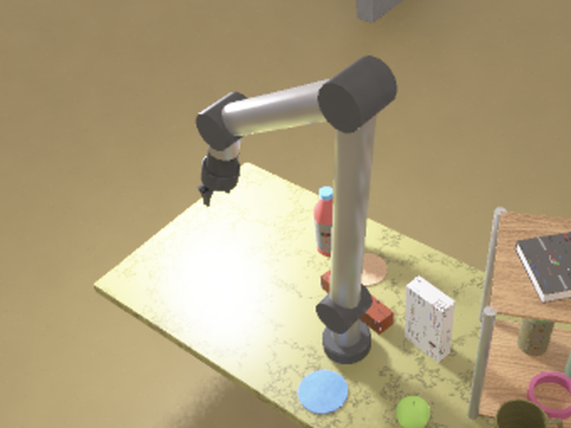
Input: Compared with the box at pixel column 429, row 318, is the spot at column 521, row 294 farther from the camera? True or false?
Output: False
Input: Depth estimate for the spot at column 101, row 412, please. (Unit: meters) Answer in a sentence.
Output: The spot at column 101, row 412 appears at a camera distance of 2.16 meters.
Input: How much distance separates the camera from the spot at column 229, row 331? (Unit: meters) Answer in a sentence.
Output: In this image, the depth of the spot at column 229, row 331 is roughly 1.50 meters.
Input: Tell me how far into the scene the spot at column 323, row 412 sits, measured from the camera. (Unit: meters) Answer in a sentence.
Output: The spot at column 323, row 412 has a depth from the camera of 1.33 meters.
Input: Please report the distance between the lens and the spot at column 420, row 318. (Unit: meters) Answer in a sentence.
Output: The spot at column 420, row 318 appears at a camera distance of 1.35 meters.
